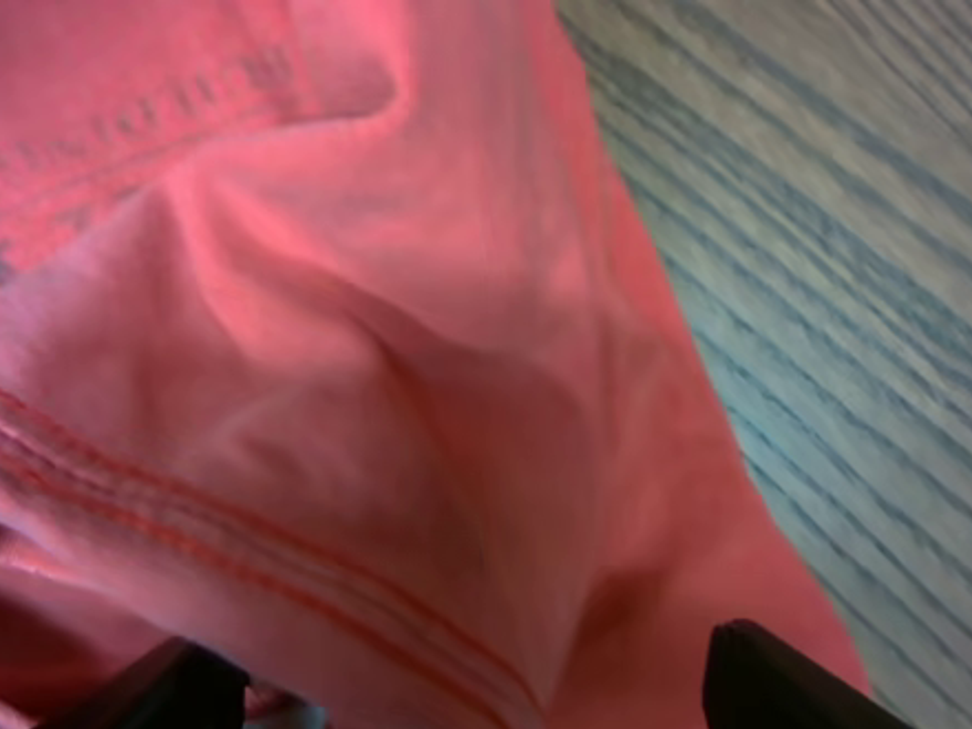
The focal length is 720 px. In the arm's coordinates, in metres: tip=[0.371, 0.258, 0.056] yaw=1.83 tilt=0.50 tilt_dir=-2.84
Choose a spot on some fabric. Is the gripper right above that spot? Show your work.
Fabric: pixel (241, 387)
Spot straight below the gripper: (480, 573)
Error right in the picture ≈ -0.030 m
Error up in the picture ≈ 0.035 m
Picture right, in the arm's axes = (cos(yaw), sin(yaw)) = (cos(1.83), sin(1.83)) = (-0.256, 0.967)
Picture up, in the arm's axes = (-sin(yaw), cos(yaw)) = (-0.967, -0.256)
Move = error right × picture right + error up × picture up = -0.030 × (-0.256, 0.967) + 0.035 × (-0.967, -0.256) = (-0.026, -0.038) m
Goal = tip + move = (0.371, 0.258) + (-0.026, -0.038) = (0.345, 0.220) m
Length of the move = √((-0.026)² + (-0.038)²) = 0.046 m
Lined up (within 0.02 m)? 0.046 ≥ 0.02, so no
